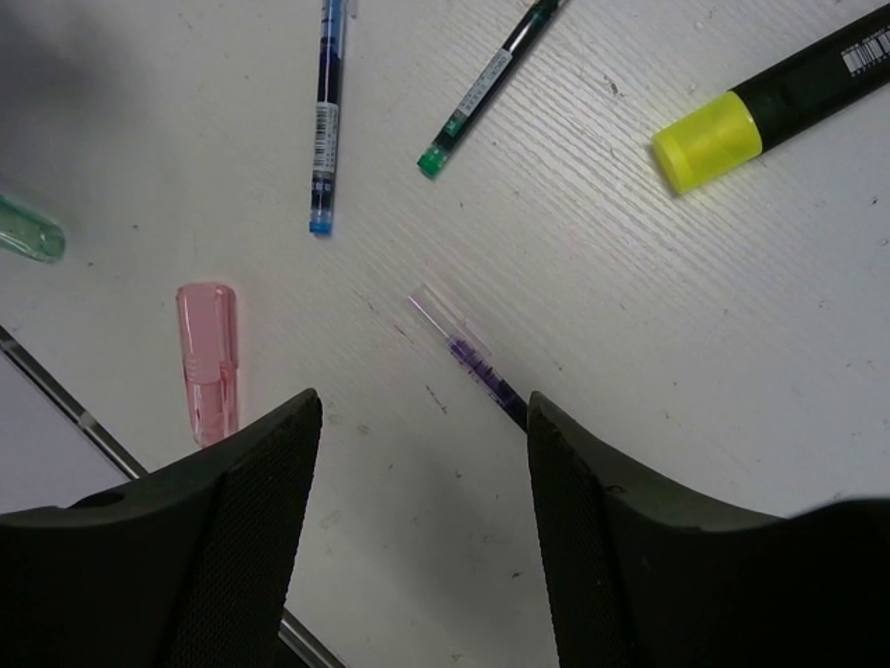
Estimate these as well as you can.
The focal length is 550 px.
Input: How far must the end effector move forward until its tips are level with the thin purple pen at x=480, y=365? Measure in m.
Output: 0.067 m
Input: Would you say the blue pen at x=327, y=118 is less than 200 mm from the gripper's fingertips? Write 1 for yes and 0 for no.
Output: 1
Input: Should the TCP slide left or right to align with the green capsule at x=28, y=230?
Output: left
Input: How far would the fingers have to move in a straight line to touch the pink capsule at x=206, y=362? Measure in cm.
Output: 16.3 cm
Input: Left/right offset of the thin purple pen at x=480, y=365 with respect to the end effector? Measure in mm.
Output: right 22 mm
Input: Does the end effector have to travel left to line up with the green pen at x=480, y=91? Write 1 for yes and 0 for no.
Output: 0
